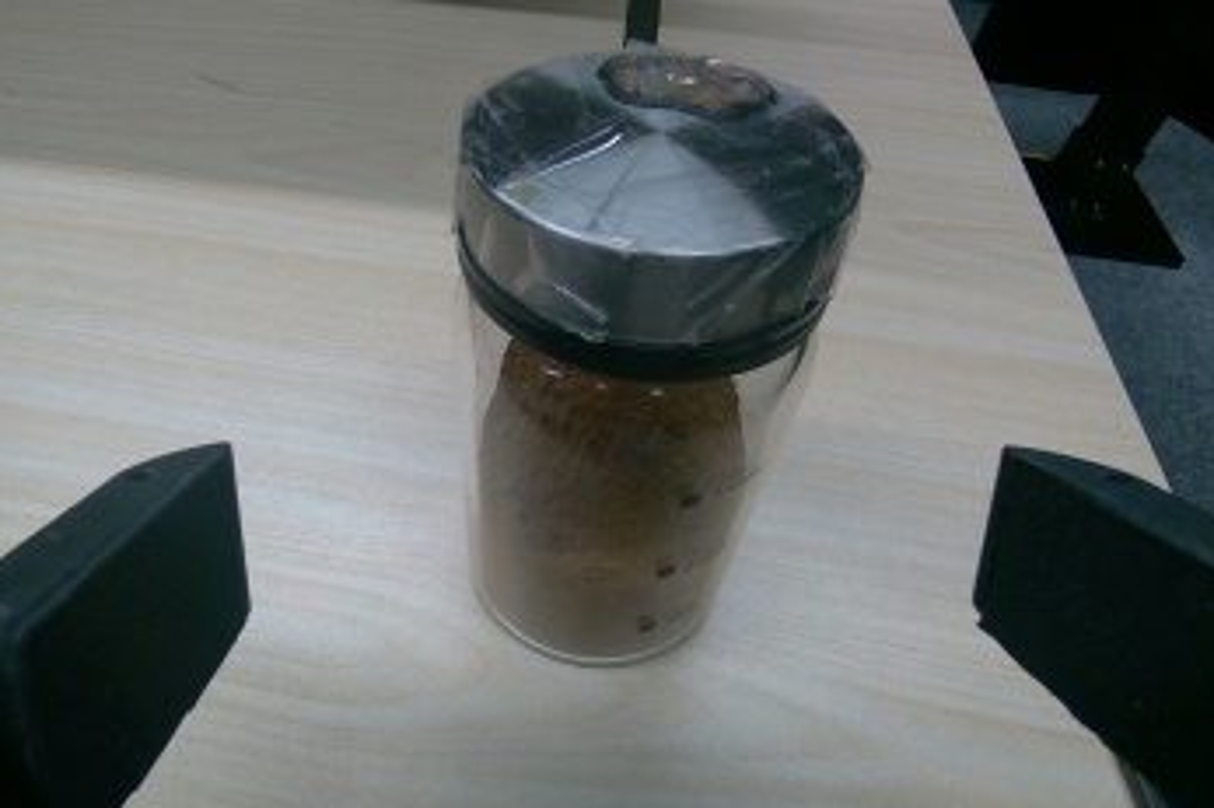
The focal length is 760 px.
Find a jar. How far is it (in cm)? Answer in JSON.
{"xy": [659, 176], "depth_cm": 10.3}
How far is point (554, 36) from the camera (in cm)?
42.6
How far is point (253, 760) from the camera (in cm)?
16.2
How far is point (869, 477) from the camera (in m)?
0.22
